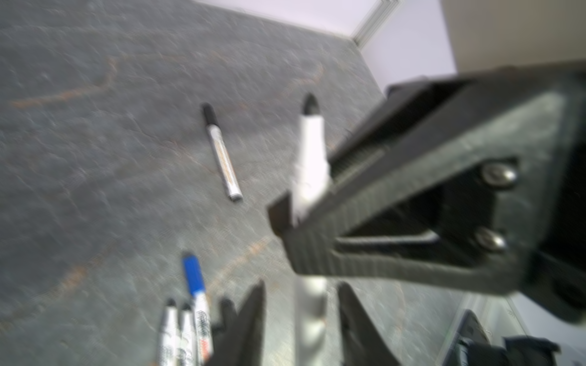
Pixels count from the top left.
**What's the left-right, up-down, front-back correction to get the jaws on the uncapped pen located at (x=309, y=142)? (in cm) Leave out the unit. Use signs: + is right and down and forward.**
[+0.5, -6.9, -0.1]

